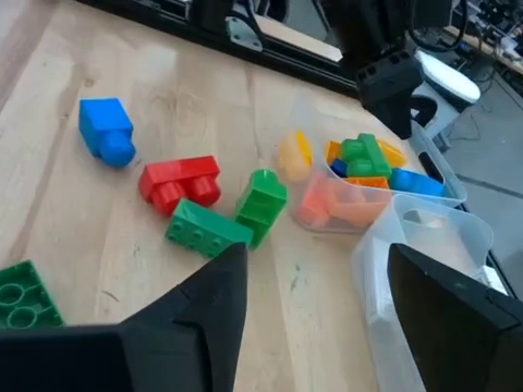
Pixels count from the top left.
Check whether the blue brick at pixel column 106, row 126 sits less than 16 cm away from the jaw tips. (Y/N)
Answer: N
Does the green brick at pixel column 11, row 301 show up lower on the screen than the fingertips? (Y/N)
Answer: Y
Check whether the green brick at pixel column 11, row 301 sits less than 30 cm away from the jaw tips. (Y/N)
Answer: Y
